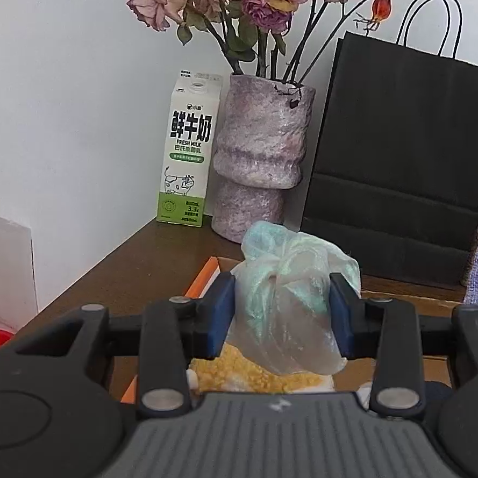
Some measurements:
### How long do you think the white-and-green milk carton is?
23.5 centimetres.

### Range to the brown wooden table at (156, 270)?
47.0 centimetres.

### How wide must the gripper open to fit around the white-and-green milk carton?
7.2 centimetres.

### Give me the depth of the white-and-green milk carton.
58.7 centimetres.

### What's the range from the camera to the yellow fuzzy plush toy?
25.2 centimetres.

